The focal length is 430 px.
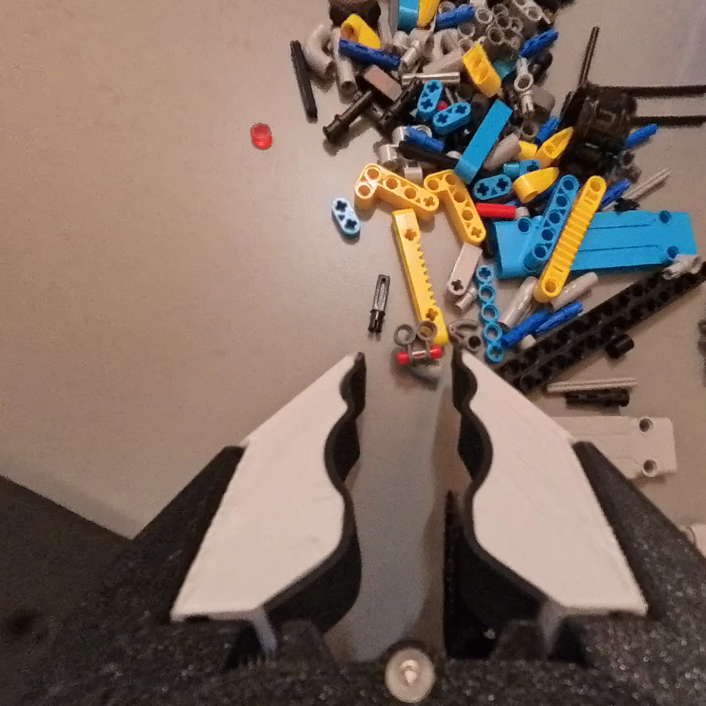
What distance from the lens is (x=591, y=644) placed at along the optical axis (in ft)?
0.162

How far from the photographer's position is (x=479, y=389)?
0.355 ft

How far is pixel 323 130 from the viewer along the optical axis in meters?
0.182

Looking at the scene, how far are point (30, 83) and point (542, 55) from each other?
0.200 meters

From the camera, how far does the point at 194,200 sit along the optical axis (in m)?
0.180

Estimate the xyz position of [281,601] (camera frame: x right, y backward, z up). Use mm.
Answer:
(-10, -62, -37)

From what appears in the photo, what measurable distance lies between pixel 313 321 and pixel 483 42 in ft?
0.458

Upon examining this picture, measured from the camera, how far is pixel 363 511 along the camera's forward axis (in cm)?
15.1

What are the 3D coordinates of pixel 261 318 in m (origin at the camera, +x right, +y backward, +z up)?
(-0.031, -0.169, 0.010)

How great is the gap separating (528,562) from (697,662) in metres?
0.024

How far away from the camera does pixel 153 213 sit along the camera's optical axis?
178 mm

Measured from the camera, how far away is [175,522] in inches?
3.08

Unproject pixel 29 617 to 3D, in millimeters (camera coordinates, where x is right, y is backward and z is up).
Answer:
(-88, -127, -75)

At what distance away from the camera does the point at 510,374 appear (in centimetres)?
15.6

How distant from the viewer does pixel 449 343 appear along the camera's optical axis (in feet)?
0.544
